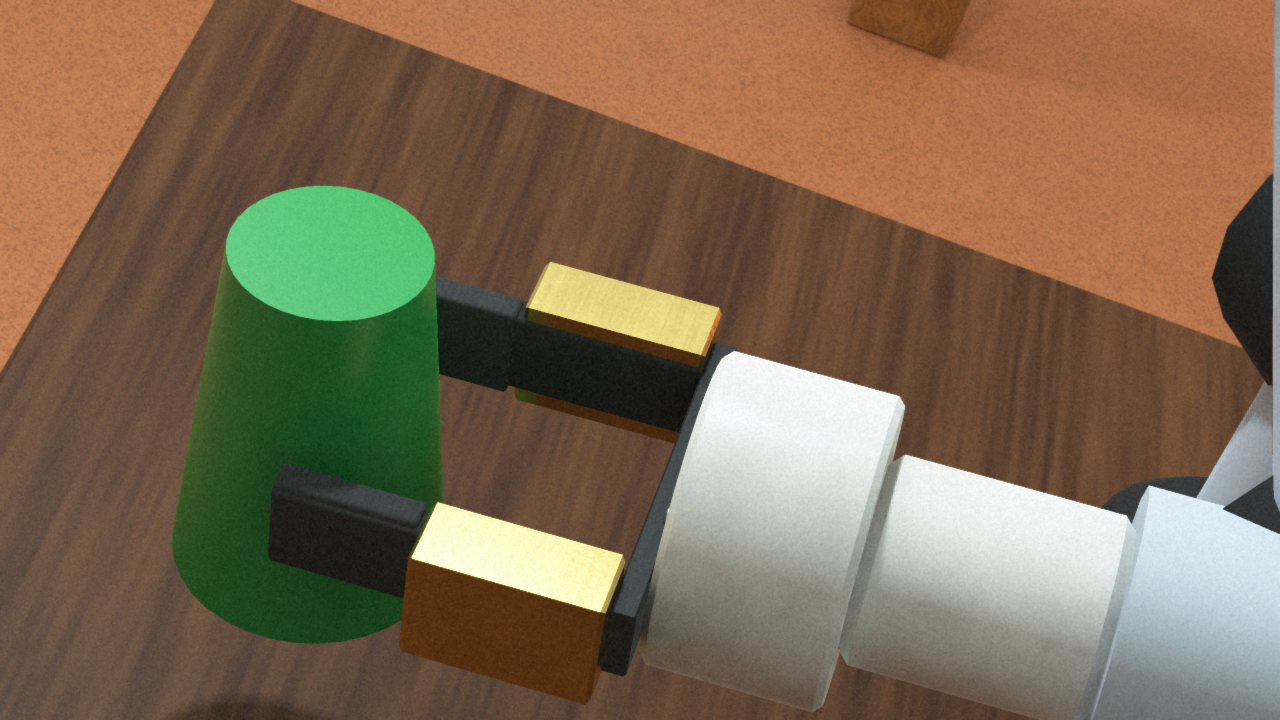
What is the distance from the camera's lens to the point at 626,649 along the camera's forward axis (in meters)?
0.637

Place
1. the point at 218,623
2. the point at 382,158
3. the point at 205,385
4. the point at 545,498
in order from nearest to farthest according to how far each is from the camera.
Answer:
the point at 205,385 → the point at 218,623 → the point at 545,498 → the point at 382,158

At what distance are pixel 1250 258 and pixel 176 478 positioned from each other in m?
0.299

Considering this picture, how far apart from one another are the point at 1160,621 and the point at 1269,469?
0.629 feet

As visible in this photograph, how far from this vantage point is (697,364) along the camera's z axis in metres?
0.690

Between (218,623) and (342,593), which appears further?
(218,623)

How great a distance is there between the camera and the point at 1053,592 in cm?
63.8

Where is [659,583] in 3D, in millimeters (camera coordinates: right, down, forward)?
(4, 48, 638)

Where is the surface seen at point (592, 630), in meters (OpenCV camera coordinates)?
(-0.010, 0.058, 0.627)

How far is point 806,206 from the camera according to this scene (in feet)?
3.287

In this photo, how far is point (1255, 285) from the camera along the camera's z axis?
0.798m

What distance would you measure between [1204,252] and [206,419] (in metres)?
1.643

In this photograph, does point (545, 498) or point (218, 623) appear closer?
point (218, 623)

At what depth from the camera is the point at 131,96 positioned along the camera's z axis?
6.434 feet

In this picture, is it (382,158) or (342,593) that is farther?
(382,158)

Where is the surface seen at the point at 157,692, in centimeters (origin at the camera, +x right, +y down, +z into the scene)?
(-12.3, 8.5, 74.9)

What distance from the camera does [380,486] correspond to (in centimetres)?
66.6

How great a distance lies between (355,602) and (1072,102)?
1715 mm

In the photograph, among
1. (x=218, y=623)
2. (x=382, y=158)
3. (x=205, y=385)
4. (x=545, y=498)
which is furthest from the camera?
(x=382, y=158)

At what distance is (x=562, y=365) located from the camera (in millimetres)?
700

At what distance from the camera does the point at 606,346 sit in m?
0.693

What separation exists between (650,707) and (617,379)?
135 mm

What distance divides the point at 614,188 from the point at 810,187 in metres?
1.160
